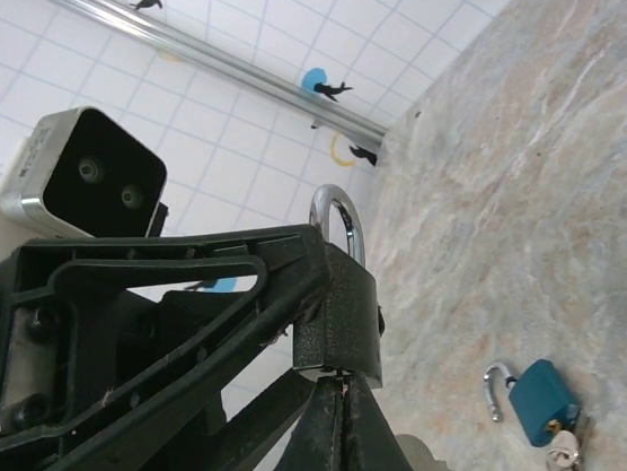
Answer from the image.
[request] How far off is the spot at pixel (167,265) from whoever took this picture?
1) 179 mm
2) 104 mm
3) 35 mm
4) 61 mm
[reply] 2
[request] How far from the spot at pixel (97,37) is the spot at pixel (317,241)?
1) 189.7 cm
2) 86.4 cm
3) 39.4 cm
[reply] 2
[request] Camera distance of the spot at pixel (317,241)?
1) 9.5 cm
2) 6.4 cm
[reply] 1
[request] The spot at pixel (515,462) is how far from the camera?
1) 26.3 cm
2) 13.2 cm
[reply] 1
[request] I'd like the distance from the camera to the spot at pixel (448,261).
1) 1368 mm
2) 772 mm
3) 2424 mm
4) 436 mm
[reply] 4
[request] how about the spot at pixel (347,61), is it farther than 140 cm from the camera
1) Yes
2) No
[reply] 2
